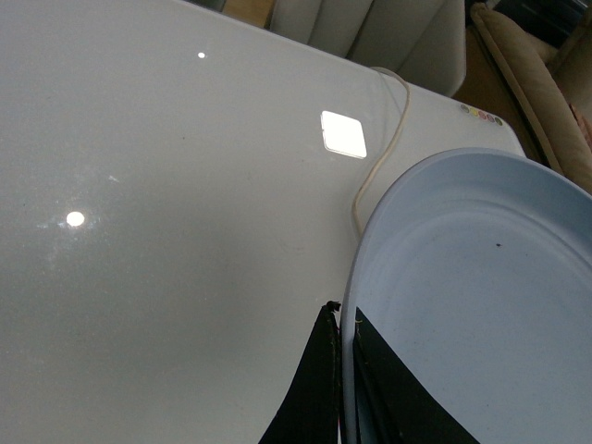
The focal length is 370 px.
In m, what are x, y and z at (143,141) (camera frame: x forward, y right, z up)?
(0.409, -0.170, 0.096)

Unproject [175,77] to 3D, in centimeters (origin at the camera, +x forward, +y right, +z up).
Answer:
(47.4, -15.6, 19.4)

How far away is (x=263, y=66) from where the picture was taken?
0.56 m

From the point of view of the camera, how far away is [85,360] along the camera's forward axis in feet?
0.96

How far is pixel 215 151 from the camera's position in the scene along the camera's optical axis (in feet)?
1.46

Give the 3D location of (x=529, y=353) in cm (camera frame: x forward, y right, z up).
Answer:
(13.8, 8.8, -4.8)

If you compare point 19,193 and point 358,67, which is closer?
point 19,193

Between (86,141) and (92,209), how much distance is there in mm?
82

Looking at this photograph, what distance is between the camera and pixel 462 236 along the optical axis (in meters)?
0.15

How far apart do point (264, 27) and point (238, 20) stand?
78 mm

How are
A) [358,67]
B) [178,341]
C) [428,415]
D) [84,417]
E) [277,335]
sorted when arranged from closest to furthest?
1. [428,415]
2. [84,417]
3. [178,341]
4. [277,335]
5. [358,67]

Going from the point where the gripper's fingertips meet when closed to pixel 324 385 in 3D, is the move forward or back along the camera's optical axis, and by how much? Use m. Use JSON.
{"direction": "back", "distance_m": 0.032}

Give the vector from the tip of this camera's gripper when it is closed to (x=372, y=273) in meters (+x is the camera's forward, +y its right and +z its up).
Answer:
(0.022, 0.016, 0.006)

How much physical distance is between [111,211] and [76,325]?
110 millimetres

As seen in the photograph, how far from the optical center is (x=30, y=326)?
11.27 inches

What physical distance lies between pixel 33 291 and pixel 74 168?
0.415ft

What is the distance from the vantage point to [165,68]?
47.4cm

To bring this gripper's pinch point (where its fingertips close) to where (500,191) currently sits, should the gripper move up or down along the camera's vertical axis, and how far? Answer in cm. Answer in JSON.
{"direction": "up", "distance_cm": 3.7}

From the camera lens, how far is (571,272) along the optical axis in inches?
6.64

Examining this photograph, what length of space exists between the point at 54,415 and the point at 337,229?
0.34 meters

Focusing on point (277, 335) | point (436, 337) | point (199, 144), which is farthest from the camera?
point (199, 144)

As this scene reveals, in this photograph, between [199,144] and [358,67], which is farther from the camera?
[358,67]

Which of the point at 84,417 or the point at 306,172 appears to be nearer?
the point at 84,417

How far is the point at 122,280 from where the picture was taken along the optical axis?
33.0cm

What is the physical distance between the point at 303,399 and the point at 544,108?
4.815 ft

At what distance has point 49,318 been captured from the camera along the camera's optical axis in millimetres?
294

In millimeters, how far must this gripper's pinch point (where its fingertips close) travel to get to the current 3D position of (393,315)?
34
